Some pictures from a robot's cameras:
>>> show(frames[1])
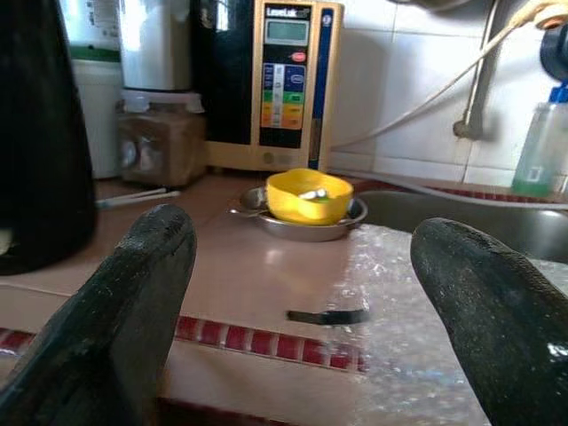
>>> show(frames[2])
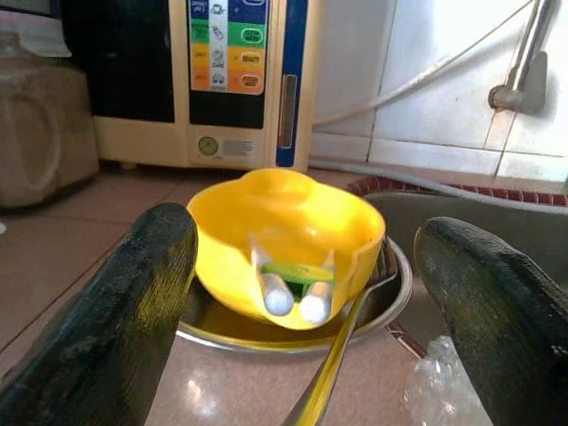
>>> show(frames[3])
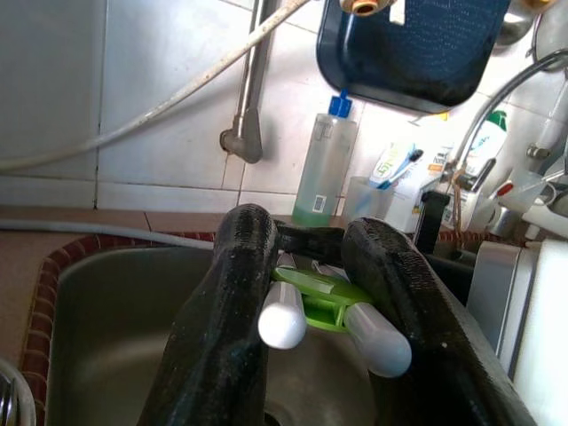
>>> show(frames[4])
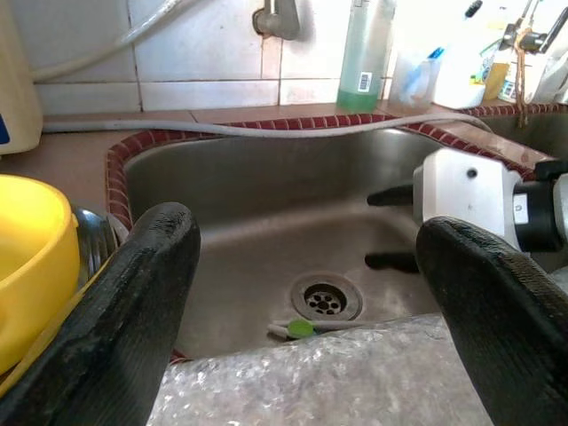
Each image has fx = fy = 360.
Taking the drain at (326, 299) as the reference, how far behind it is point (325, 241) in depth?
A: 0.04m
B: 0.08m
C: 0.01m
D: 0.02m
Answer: B
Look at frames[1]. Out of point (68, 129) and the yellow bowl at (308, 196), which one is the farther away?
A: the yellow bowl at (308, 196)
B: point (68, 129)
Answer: A
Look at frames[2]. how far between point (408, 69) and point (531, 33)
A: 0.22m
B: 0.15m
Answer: B
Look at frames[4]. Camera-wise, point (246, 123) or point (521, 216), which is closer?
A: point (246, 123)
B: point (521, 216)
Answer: B
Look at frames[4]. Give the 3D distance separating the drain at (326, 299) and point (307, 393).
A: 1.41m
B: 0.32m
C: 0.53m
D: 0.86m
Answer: B
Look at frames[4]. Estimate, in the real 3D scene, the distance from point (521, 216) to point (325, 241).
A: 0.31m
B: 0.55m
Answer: A
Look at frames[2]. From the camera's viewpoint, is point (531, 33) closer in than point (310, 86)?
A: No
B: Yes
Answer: A
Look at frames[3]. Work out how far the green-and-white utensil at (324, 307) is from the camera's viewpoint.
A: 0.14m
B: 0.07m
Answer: B
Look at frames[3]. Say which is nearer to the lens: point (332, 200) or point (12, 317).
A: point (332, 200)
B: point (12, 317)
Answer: B
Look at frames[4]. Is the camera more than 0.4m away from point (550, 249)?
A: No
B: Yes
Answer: A
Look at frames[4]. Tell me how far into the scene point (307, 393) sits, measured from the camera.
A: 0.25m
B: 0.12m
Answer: B
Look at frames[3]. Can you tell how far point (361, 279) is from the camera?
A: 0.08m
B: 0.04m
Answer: A
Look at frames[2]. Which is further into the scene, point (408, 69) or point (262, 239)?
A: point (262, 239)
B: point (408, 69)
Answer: B
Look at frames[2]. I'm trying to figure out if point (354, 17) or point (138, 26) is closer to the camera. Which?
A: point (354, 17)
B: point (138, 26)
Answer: B
